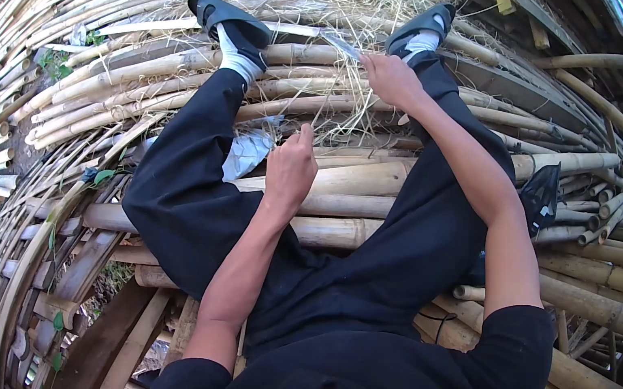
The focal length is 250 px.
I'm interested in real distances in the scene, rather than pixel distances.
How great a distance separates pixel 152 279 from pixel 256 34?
66.1cm

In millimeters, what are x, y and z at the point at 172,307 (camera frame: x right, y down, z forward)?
(-571, 457, 825)

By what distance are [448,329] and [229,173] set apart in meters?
0.709

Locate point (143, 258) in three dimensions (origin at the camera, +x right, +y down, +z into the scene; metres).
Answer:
(-0.414, 0.154, 0.496)

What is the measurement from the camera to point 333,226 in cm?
45.1

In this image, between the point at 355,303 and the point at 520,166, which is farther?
the point at 520,166

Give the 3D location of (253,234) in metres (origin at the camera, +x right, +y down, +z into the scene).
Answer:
(-0.084, 0.057, 0.349)

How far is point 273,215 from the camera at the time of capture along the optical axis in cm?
34.4

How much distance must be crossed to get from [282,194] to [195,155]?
164 millimetres

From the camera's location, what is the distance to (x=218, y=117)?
423 millimetres

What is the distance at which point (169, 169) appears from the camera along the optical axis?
0.331 m

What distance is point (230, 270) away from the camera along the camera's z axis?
1.096 feet

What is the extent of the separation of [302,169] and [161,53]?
0.665 m

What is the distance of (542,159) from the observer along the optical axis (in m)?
0.508

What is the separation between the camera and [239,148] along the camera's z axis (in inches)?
23.91

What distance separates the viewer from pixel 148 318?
466 millimetres

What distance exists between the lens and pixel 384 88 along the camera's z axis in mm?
367

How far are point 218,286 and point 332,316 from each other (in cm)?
19.1

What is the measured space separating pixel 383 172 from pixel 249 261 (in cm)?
31.5
